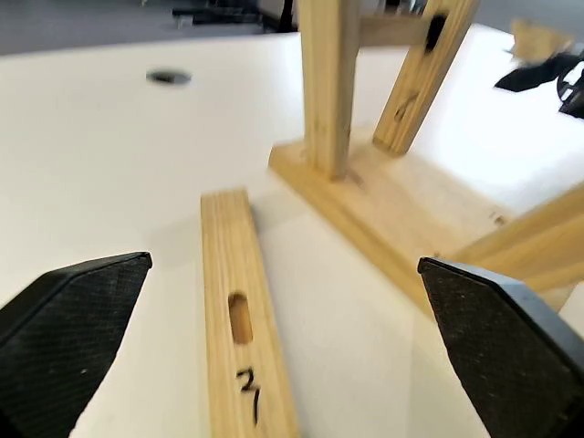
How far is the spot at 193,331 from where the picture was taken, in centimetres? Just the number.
15.4
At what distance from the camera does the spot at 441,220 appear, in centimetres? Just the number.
21.7
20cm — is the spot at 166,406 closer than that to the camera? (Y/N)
Y
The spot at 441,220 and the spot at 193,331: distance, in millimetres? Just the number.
194
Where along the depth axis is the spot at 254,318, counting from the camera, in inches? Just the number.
5.5
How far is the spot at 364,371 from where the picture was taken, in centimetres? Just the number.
15.4
